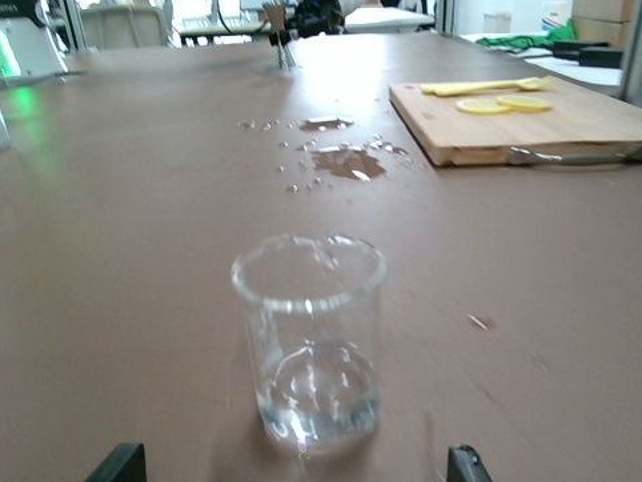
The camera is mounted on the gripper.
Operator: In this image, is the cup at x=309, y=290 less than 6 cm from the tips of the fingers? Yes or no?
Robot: No
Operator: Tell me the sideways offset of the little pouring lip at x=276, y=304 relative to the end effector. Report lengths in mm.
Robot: left: 16
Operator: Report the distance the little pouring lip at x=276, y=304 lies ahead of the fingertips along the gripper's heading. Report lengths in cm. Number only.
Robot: 8.5
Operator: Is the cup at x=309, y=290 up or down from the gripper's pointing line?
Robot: up
